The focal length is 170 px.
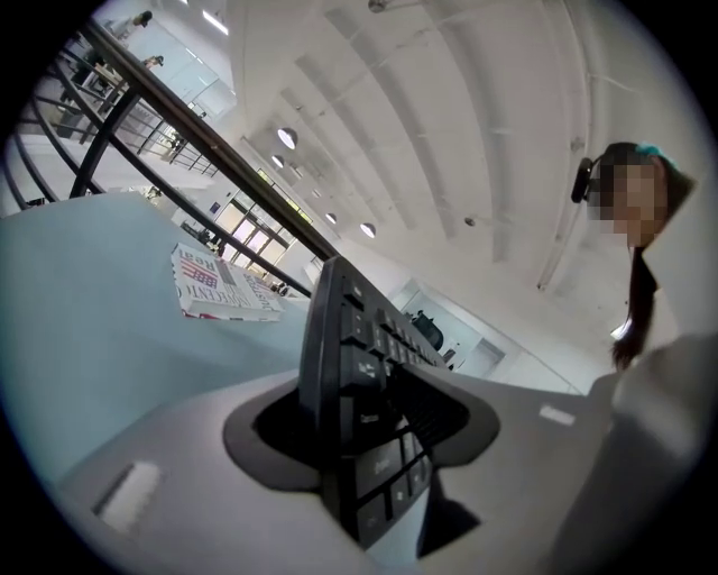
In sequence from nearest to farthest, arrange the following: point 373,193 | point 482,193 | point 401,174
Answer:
point 482,193 < point 401,174 < point 373,193

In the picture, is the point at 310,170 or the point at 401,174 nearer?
the point at 401,174

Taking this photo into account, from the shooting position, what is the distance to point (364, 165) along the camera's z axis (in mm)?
3621

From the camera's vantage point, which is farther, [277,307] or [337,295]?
[277,307]

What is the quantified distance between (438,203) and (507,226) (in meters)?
1.465

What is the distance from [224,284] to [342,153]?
4705mm

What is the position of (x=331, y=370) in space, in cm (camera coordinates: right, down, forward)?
(-1.5, 4.4, 8.0)

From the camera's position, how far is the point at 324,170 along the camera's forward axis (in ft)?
14.861

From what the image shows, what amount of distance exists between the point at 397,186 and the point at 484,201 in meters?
1.990

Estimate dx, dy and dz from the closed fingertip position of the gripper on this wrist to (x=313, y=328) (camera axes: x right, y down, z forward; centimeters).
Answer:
(-3.5, -2.8, -1.8)

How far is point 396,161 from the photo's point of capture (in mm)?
3027

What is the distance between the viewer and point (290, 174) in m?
4.722

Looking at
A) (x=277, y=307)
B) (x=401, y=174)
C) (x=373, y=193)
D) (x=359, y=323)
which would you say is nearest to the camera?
(x=359, y=323)

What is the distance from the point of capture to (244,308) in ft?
0.954

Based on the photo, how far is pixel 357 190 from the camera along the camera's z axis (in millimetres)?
4626

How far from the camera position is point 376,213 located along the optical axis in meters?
5.054

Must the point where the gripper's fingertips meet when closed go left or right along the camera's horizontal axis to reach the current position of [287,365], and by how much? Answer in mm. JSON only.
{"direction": "left", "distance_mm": 158}

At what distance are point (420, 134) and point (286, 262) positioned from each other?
17.579 feet

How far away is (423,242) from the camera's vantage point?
14.457 ft

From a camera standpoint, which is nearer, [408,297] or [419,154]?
[419,154]

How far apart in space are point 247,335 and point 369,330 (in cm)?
29.3

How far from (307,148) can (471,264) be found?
543.6 centimetres

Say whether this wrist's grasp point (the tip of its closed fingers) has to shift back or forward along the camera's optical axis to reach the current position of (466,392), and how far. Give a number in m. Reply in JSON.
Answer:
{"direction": "back", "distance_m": 0.047}

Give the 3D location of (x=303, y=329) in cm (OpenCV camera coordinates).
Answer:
(-17.7, 14.0, 49.3)

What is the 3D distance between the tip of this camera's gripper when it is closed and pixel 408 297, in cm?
469.2

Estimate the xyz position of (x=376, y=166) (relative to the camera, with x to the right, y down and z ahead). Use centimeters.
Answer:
(35.3, -274.8, 348.7)

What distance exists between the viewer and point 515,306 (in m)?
3.113
